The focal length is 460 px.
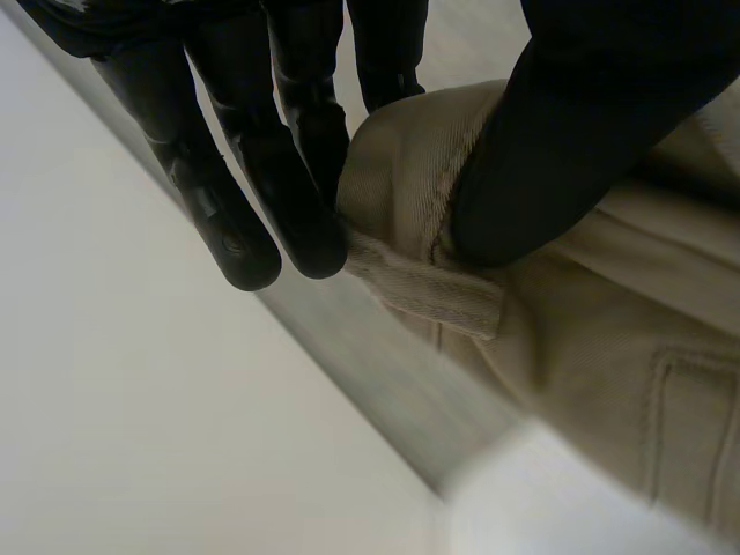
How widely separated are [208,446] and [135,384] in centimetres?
9.7

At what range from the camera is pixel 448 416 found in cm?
64.3

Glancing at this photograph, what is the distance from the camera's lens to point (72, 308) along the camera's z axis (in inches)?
18.28

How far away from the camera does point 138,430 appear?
1.424 feet

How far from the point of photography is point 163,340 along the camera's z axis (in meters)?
0.504

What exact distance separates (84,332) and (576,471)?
53.5 centimetres

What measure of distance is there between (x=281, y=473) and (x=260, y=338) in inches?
7.09

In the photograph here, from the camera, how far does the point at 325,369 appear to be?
2.145ft

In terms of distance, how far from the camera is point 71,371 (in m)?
0.430

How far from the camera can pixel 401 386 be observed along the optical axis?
64.4cm

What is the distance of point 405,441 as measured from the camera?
2.159 feet

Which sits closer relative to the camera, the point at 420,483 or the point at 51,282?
the point at 51,282

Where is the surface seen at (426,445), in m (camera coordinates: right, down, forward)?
(0.080, 0.238, 0.656)

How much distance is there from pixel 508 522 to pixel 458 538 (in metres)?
0.076

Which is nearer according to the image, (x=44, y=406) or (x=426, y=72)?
(x=44, y=406)

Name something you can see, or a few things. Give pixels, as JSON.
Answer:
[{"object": "shorts", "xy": [577, 348]}]

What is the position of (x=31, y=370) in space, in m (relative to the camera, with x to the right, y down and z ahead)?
(-0.309, 0.081, 0.410)
